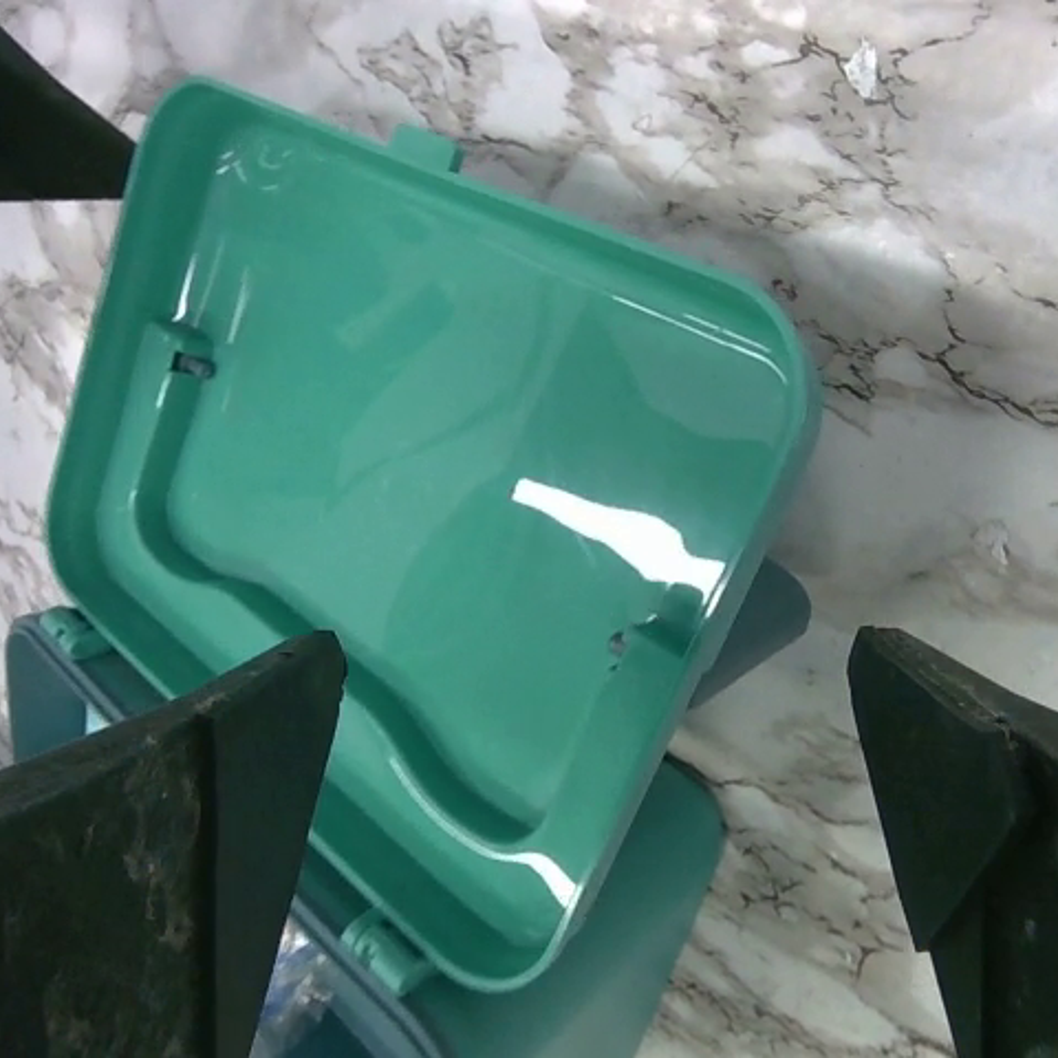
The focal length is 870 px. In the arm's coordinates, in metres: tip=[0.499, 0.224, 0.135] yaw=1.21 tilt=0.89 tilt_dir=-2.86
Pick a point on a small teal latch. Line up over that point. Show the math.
Small teal latch: pixel (69, 629)
Going straight down, the gripper lands at: (704, 590)
Error right in the image ≈ -0.188 m
Error up in the image ≈ -0.030 m
Image right, in the arm's axes = (cos(yaw), sin(yaw)) = (cos(1.21), sin(1.21)) = (0.353, 0.936)
Image up, in the arm's axes = (-sin(yaw), cos(yaw)) = (-0.936, 0.353)
Move = error right · image right + error up · image up = -0.188 · (0.353, 0.936) + (-0.030) · (-0.936, 0.353) = (-0.038, -0.187) m
Goal = tip + move = (0.499, 0.224) + (-0.038, -0.187) = (0.461, 0.037) m
Length of the move = √((-0.038)² + (-0.187)²) = 0.191 m
Lined up already (within 0.02 m)? 0.191 ≥ 0.02, so no
